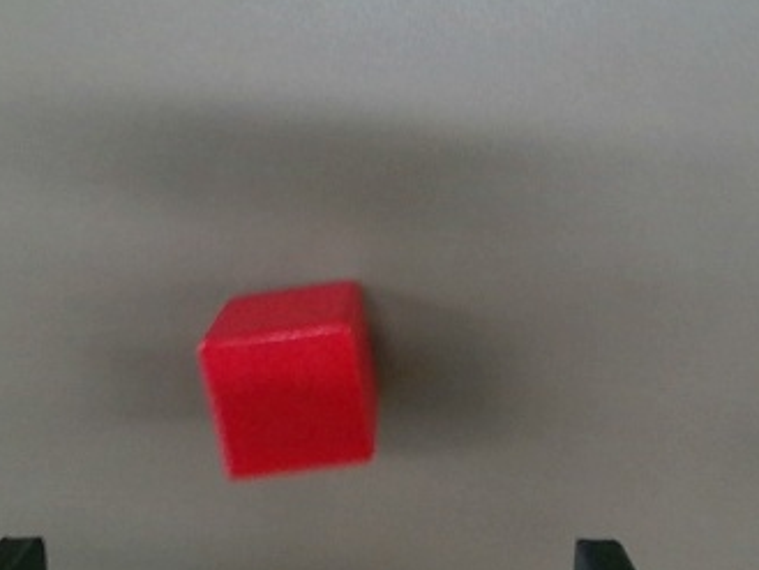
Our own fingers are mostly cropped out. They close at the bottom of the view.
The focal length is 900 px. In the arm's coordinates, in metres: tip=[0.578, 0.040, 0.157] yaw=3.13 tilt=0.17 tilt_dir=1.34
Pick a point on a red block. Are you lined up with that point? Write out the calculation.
Red block: at (289, 381)
Going straight down, the gripper lands at: (352, 309)
Gap right in the image: about -0.020 m
Gap up in the image: about -0.019 m
Image right, in the arm's axes = (cos(yaw), sin(yaw)) = (cos(3.13), sin(3.13)) = (-1.000, 0.012)
Image up, in the arm's axes = (-sin(yaw), cos(yaw)) = (-0.012, -1.000)
Move = gap right * image right + gap up * image up = -0.020 * (-1.000, 0.012) + (-0.019) * (-0.012, -1.000) = (0.020, 0.019) m
Target = tip + move = (0.578, 0.040) + (0.020, 0.019) = (0.598, 0.059) m
Distance to move = sqrt(0.020^2 + 0.019^2) = 0.028 m
Lined up (within 0.02 m)? 0.028 >= 0.02, so no
